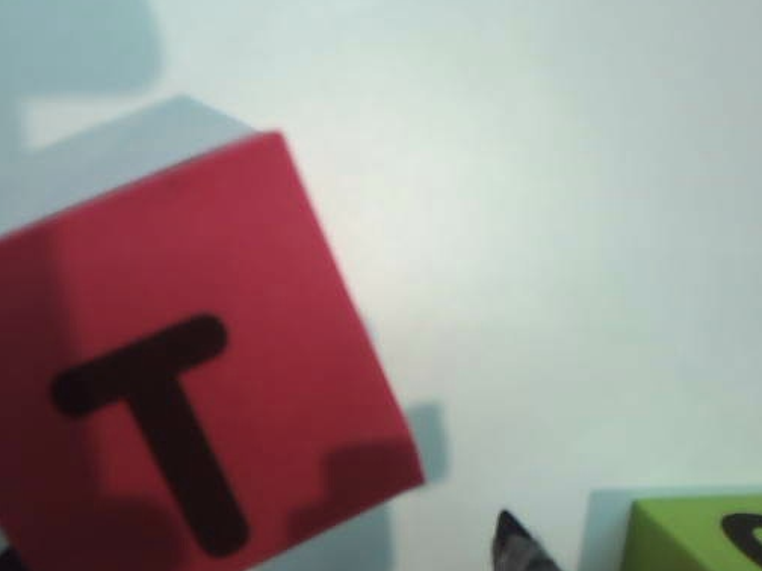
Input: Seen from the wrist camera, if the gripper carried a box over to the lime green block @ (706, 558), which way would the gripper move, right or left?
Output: Right
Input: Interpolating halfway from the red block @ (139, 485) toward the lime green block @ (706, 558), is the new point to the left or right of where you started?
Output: Right
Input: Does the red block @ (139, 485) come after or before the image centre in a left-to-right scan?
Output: Before
